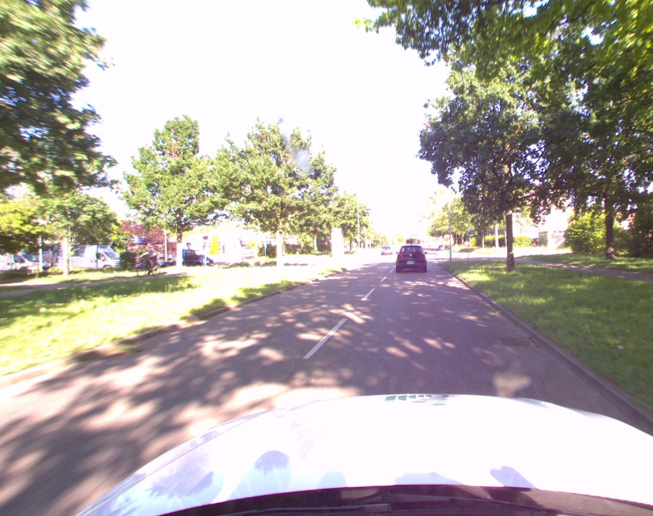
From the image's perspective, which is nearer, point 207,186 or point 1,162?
point 1,162

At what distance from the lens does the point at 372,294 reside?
12965mm

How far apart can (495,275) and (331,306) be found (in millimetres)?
8175

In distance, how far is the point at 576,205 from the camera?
23025mm

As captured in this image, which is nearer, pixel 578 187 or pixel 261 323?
pixel 261 323

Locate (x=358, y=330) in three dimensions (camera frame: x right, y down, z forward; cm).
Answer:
(66, 134, 743)

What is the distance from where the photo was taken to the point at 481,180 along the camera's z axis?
17474mm

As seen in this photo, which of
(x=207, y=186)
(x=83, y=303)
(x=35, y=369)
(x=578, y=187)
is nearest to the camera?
(x=35, y=369)

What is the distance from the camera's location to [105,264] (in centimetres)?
4208

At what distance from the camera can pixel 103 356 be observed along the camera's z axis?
7.33 meters

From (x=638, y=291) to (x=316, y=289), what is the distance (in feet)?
36.3

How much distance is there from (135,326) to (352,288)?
7.78 meters

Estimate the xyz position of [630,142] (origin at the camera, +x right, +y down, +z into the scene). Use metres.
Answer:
(9.72, -3.66, 10.76)

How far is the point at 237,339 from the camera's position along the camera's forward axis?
24.9 ft

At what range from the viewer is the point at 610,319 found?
5.84 metres

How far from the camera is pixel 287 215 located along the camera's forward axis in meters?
30.0

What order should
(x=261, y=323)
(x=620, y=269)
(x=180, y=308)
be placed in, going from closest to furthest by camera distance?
(x=261, y=323)
(x=180, y=308)
(x=620, y=269)

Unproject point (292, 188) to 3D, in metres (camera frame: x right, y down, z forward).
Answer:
(-2.06, -4.88, 28.87)

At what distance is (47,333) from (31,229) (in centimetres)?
1825

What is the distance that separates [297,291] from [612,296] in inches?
427

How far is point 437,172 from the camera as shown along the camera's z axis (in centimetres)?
1600

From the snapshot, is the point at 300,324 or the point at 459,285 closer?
the point at 300,324

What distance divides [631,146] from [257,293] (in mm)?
13143
